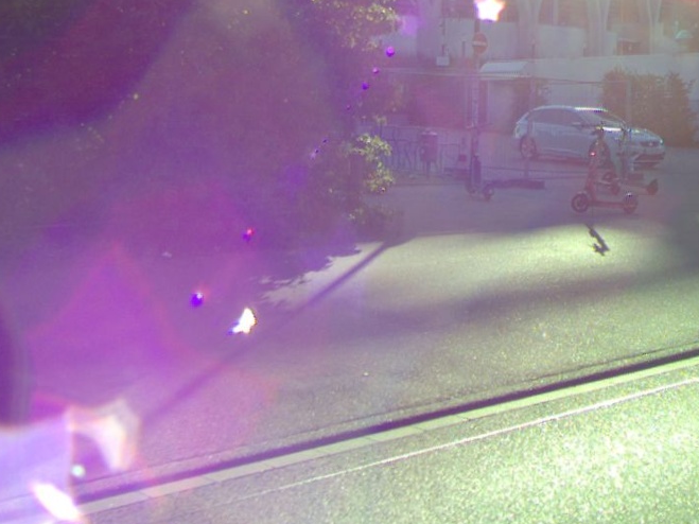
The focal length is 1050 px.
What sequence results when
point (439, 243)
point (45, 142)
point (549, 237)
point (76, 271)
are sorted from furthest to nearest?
point (549, 237) > point (439, 243) > point (45, 142) > point (76, 271)

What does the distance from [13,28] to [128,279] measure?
8.82 ft

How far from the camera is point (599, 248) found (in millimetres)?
11222

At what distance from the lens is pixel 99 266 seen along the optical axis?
9.42 m

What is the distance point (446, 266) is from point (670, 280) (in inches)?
78.3

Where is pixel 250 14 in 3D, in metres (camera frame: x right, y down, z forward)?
(-1.01, -2.44, 10.55)

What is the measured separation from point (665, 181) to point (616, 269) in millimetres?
11224

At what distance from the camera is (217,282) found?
884 cm

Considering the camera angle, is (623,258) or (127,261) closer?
(127,261)

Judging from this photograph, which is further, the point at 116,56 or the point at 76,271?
the point at 116,56

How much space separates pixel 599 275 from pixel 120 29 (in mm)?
4977

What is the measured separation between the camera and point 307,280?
8976 mm

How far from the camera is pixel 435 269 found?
9.70 m

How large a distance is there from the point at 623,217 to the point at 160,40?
692 centimetres

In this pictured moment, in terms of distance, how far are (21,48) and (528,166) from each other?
14655 mm

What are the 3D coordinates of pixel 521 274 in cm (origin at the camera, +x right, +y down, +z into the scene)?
(154, 9, 958)

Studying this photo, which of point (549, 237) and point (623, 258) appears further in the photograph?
point (549, 237)

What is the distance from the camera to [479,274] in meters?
9.38

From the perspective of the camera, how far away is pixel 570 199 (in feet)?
53.5

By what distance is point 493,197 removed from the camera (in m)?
16.4

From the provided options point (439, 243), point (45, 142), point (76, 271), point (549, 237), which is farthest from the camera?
point (549, 237)

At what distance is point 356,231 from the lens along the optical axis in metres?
11.8

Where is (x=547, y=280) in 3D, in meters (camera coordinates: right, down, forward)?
(1.72, 0.13, 9.33)
